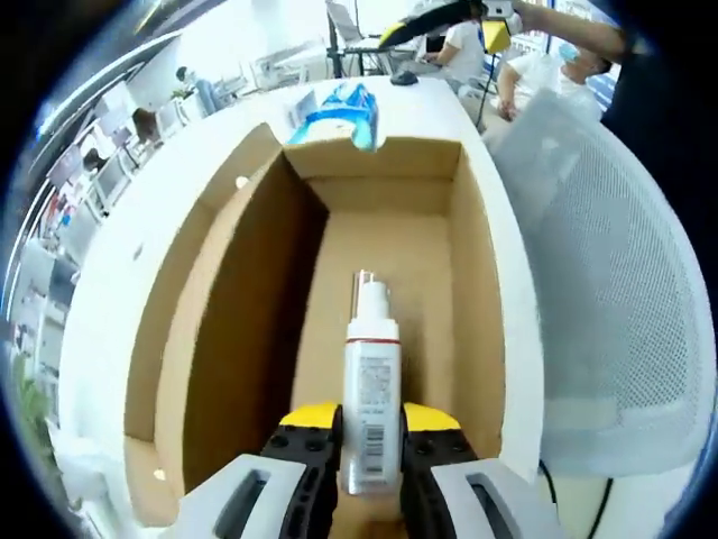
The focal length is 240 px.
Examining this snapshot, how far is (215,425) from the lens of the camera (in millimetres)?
105

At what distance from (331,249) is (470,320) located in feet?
0.475

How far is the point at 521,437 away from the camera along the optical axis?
0.142 meters

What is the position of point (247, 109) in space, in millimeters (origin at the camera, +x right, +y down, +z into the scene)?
(-384, -573, 490)

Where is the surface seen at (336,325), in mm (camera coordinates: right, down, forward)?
(-29, 25, 195)

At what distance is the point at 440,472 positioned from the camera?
0.054m

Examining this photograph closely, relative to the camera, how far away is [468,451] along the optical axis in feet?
0.206

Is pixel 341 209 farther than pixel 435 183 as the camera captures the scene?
Yes

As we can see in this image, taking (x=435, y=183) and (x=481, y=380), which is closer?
(x=481, y=380)

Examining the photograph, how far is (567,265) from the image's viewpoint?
0.197 m

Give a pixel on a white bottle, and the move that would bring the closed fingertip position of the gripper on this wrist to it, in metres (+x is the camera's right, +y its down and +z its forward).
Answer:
[371, 382], offset (0.003, -0.011, -0.022)

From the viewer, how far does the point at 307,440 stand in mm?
72

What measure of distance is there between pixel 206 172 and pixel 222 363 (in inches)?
16.92

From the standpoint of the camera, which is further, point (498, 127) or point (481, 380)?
point (498, 127)

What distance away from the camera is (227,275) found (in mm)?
127

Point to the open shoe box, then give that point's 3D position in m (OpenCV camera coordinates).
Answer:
[213,326], at (-0.092, 0.018, 0.115)

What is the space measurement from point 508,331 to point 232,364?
21.6 centimetres

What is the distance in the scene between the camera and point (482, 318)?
0.402 feet

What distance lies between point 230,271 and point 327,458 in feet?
0.396
